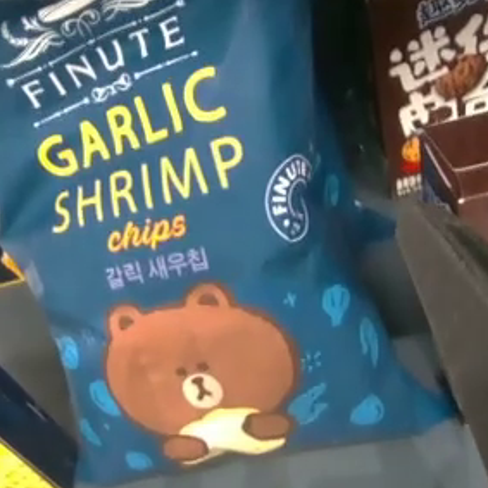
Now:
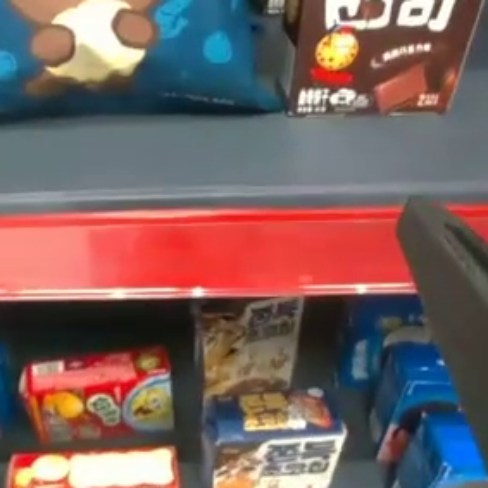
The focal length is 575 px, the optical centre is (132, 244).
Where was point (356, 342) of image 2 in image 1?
out of view
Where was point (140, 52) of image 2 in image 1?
[280, 440]
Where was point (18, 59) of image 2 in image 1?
[152, 458]
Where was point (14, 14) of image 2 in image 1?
[138, 428]
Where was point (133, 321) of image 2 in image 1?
hidden
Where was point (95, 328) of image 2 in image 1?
hidden
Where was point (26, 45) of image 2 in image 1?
[157, 450]
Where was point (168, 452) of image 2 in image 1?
out of view
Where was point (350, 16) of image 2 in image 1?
out of view
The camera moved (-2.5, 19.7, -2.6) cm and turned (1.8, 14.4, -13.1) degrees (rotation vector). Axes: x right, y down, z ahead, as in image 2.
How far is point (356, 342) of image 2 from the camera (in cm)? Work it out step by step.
Same point in image 1: out of view, so can't triangulate
Estimated depth ~ 62.4 cm
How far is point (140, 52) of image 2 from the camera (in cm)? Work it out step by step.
Same point in image 1: (280, 440)
Lens distortion: small
Without the rotation = (280, 440) rotated by (-1.8, -14.4, 13.1) degrees = (85, 468)
Shift in y = 468 - 52 = 416 px
Pixels from centre = 468 - 244 = 224 px
Depth = (focal length * move down - pixels from centre * move ahead) / shift = (575 * 19.7 - 224 * (-2.6)) / 416 = (11327.5 - (-582.4)) / 416 = 11909.9 / 416 = 28.6 cm
